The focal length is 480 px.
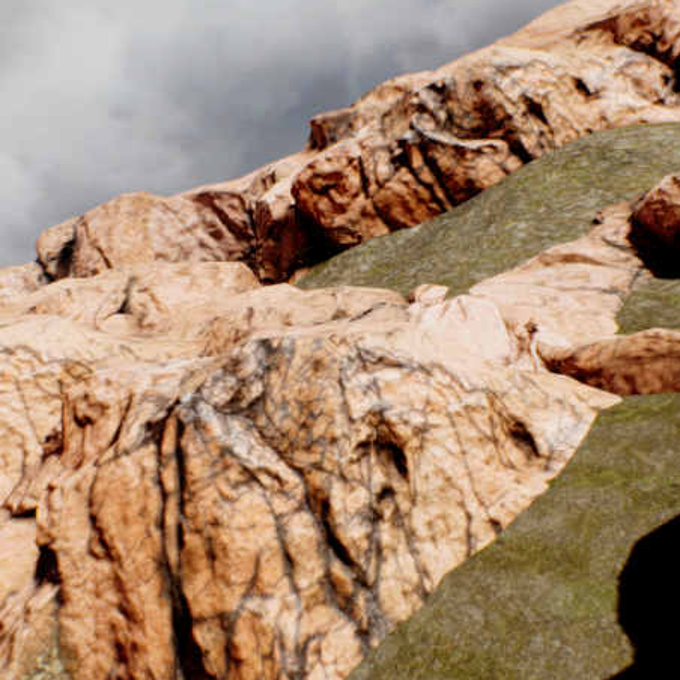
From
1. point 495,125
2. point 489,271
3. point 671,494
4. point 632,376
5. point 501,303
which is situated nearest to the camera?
point 671,494

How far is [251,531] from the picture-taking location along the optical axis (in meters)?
12.1

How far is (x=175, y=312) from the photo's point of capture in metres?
46.7

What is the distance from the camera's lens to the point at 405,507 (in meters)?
12.5

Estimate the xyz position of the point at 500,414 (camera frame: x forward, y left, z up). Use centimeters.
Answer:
(1438, -478, -219)

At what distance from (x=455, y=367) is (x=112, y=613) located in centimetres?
1171

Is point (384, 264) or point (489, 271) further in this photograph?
point (384, 264)

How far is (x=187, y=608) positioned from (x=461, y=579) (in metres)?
6.79

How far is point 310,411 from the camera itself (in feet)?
43.5

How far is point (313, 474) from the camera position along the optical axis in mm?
12231

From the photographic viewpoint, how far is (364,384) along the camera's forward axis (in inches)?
527

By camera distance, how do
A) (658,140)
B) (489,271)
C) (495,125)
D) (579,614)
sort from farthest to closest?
(495,125), (658,140), (489,271), (579,614)

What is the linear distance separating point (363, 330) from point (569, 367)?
802 centimetres

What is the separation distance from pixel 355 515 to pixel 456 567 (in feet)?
9.82

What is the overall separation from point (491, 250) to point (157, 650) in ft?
95.4

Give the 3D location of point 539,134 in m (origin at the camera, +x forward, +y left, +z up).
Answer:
(49.15, -20.86, 21.58)

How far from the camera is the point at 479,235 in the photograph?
37.0 metres

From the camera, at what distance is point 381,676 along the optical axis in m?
10.6

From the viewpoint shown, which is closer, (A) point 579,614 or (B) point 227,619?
(A) point 579,614

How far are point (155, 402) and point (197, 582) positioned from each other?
221 inches

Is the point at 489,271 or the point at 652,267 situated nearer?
the point at 652,267

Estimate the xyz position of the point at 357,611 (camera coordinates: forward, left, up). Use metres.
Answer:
(11.61, -0.41, -6.36)

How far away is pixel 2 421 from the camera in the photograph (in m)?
27.1
